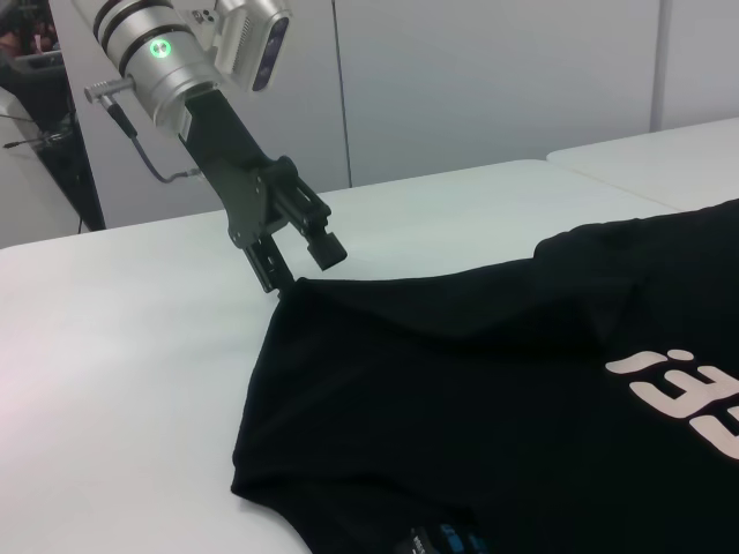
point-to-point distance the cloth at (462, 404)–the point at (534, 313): 102 mm
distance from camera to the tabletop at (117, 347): 469 mm
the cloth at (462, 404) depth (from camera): 372 mm
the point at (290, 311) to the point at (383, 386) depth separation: 84 mm
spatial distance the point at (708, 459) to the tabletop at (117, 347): 357 mm
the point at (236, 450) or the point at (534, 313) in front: the point at (236, 450)
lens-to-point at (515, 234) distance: 599 mm
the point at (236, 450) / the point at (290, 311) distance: 144 mm
